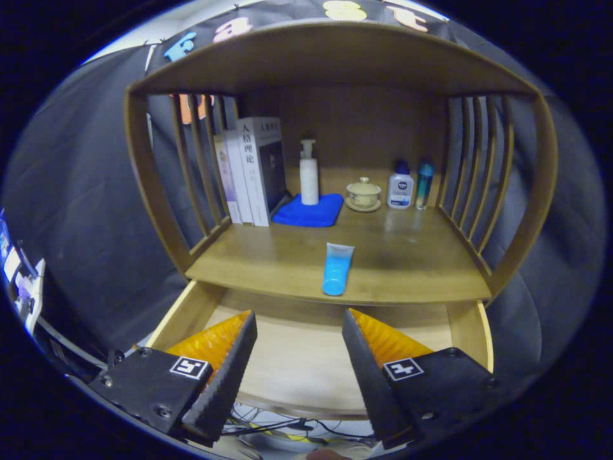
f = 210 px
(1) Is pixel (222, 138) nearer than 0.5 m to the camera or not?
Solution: Yes.
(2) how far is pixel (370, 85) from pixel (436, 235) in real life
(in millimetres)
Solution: 429
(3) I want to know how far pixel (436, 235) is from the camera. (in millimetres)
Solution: 374
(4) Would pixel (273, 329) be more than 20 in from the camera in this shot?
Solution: No.
